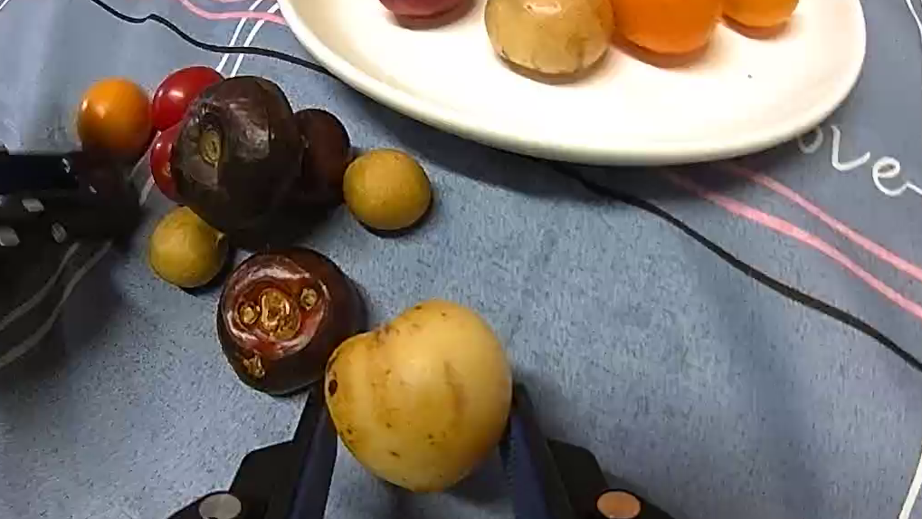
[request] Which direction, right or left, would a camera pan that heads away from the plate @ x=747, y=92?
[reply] Left
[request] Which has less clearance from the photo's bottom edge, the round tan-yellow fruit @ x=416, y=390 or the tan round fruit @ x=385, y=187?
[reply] The round tan-yellow fruit
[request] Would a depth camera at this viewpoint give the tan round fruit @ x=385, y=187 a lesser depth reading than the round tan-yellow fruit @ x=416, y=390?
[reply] No
